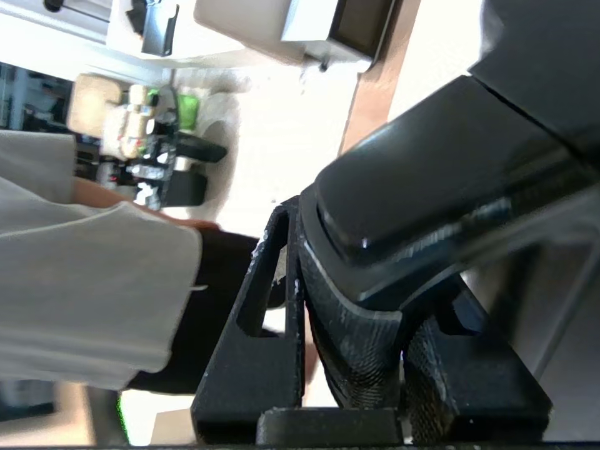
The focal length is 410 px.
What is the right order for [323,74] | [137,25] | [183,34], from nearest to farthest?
[323,74], [183,34], [137,25]

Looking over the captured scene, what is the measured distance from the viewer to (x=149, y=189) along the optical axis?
267.2 cm

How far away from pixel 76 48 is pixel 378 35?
2.96 m

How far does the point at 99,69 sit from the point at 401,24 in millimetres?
3017

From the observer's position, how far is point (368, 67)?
1671 millimetres

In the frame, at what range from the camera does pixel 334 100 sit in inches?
72.65

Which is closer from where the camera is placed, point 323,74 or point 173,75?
point 323,74

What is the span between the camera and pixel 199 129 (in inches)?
123.80

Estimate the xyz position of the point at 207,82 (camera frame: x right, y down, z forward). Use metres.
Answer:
(-0.699, -1.081, 3.112)

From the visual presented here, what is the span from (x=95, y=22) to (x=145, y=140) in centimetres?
160.4

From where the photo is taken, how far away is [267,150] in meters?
2.30

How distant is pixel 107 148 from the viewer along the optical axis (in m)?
3.64

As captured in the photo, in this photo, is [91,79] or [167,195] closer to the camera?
[167,195]

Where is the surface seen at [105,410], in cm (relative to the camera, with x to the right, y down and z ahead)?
(-128.6, 123.2, 268.4)

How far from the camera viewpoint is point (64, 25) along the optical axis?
3.35 meters

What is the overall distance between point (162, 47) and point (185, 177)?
0.85 metres

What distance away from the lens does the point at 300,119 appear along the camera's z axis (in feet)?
6.74

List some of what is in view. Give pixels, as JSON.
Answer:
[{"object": "glossy black kettle handle", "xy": [445, 187]}]
